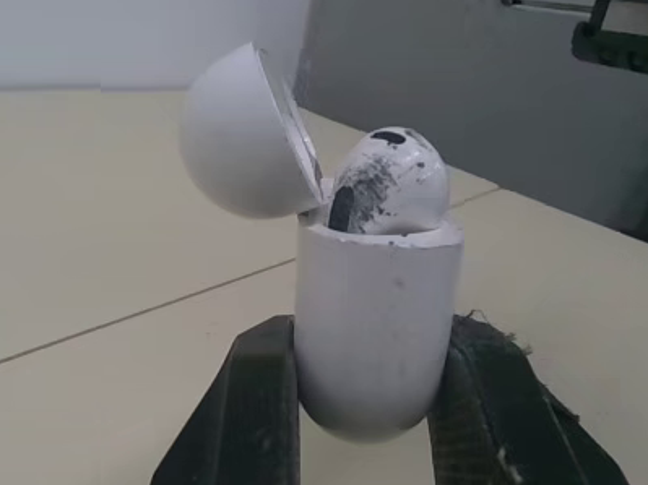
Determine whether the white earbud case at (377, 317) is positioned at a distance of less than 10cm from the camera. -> Yep
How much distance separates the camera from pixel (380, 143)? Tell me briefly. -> Depth: 7.9cm.
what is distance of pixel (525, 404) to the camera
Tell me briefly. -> Estimated at 6.8cm.
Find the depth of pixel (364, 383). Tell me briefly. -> It's roughly 7.6cm from the lens.
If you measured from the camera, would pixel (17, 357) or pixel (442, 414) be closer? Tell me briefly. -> That would be pixel (442, 414).
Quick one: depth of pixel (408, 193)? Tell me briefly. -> It's roughly 7.4cm from the lens.
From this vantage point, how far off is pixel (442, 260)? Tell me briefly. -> 7.5cm from the camera.
